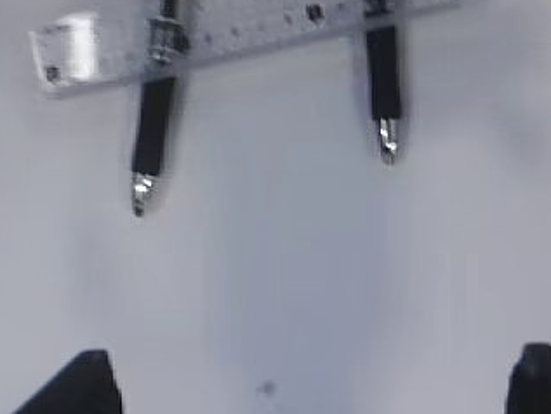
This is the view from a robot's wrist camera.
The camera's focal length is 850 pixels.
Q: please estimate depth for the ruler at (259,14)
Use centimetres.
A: 30.8
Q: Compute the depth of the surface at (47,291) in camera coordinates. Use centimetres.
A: 33.5
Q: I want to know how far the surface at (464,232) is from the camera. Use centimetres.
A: 30.9
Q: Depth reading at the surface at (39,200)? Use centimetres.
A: 33.3
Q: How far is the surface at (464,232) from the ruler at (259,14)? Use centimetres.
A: 10.9
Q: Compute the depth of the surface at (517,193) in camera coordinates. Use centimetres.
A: 30.5
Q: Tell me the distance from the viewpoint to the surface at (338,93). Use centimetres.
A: 31.4
